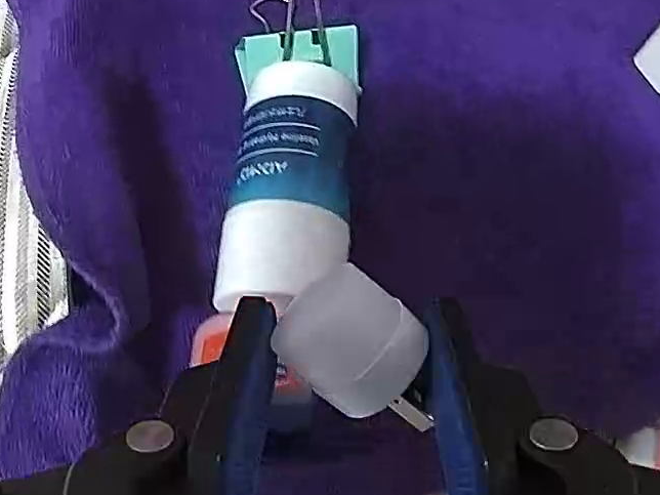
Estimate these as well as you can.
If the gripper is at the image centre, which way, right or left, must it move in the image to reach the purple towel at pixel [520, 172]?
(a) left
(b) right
b
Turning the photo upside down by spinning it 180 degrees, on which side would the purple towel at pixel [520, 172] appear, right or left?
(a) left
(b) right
a
